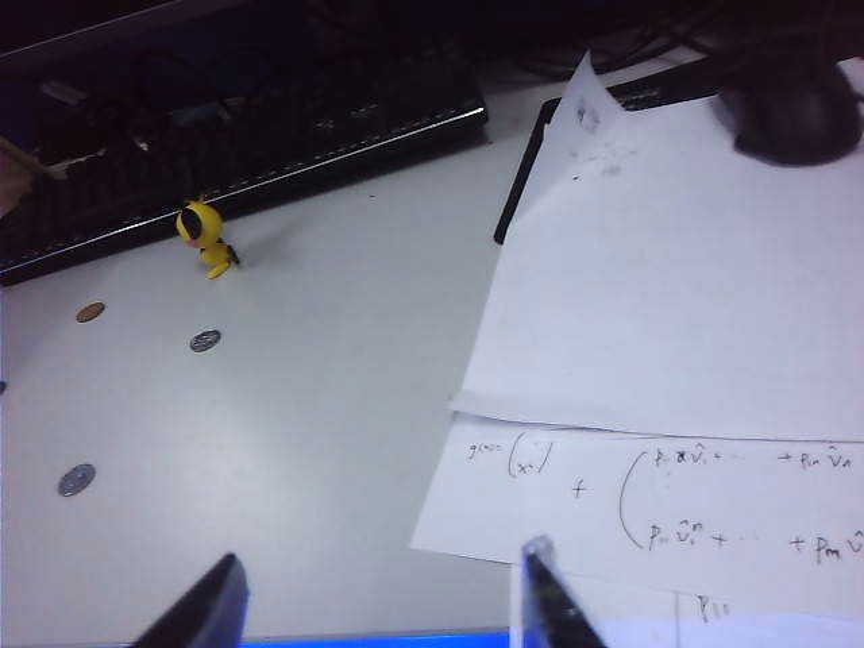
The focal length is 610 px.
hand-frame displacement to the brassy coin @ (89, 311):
Left: 0.250 metres; down: 0.144 metres; forward: 0.315 metres.
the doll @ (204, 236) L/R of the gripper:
Left.
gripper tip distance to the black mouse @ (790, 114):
0.366 metres.
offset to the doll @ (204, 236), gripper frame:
Left: 0.156 metres; down: 0.086 metres; forward: 0.318 metres.
